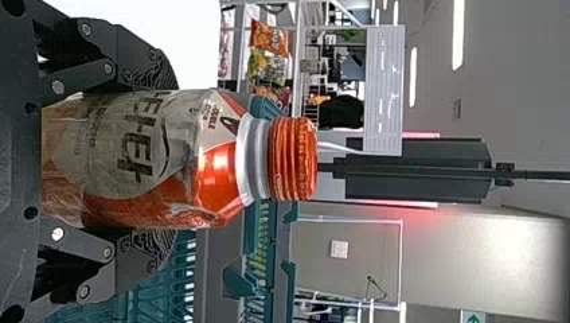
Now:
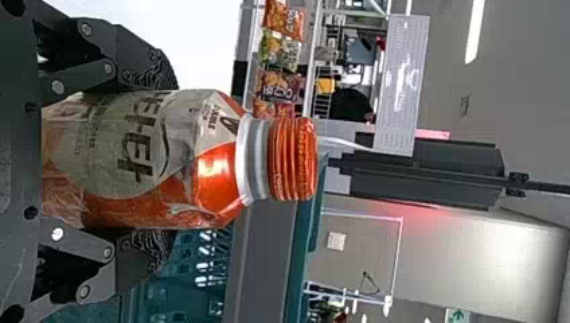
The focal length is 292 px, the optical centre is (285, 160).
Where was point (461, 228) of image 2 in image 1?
[461, 226]
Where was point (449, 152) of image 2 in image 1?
[437, 149]
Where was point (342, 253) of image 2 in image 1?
[346, 261]
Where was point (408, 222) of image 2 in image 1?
[408, 225]
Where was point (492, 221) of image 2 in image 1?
[491, 217]
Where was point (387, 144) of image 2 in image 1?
[377, 146]
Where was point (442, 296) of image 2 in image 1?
[449, 298]
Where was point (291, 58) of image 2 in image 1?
[278, 73]
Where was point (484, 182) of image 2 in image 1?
[472, 174]
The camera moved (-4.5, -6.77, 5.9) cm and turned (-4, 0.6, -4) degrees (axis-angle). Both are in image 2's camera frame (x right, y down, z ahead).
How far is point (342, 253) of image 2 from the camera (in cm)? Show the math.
In image 1: (346, 261)
Lens distortion: small
With the camera's turn undone = (346, 261) rotated by (4, -0.6, 4) degrees = (335, 242)
Disparity in y = 242 - 253 = -11 px
Pixels from centre = 242 - 160 = 82 px
Depth = (focal length · move down - pixels from centre · move ahead) / disparity = (292 · (-6.77) - 82 · 5.9) / (-11) = (-1976.84 - 483.8) / (-11) = -2460.64 / (-11) = 223.7 cm
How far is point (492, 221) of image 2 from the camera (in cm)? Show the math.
In image 1: (491, 217)
Lens distortion: small
With the camera's turn undone = (491, 217) rotated by (4, -0.6, 4) degrees = (480, 210)
Disparity in x = 480 - 492 = -12 px
Pixels from centre = 480 - 285 = 195 px
Depth = (focal length · move right - pixels from centre · move ahead) / disparity = (292 · (-4.5) - 195 · 5.9) / (-12) = (-1314 - 1150.5) / (-12) = -2464.5 / (-12) = 205.4 cm
